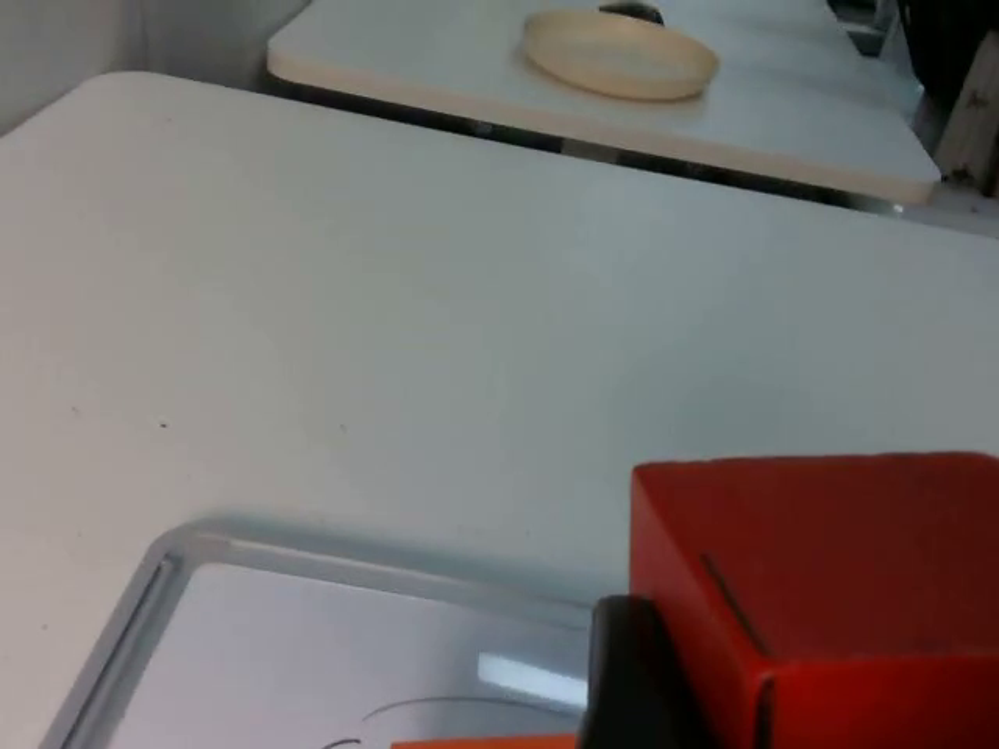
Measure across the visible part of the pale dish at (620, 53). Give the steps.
Actual span ≈ 18.7 cm
Edge pixels: (524, 35), (713, 77)
Span in pixels = √((713 - 524)² + (77 - 35)²) = 194 px
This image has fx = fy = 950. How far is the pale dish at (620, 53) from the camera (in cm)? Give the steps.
Depth = focal length × actual span / span in pixels = 950 × 18.7 / 194 = 91.6 cm
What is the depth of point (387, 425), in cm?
41.8
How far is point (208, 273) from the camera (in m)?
0.501
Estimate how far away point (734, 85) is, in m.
0.985
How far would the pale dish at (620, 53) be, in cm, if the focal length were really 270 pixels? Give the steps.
Depth = focal length × actual span / span in pixels = 270 × 18.7 / 194 = 26.0 cm
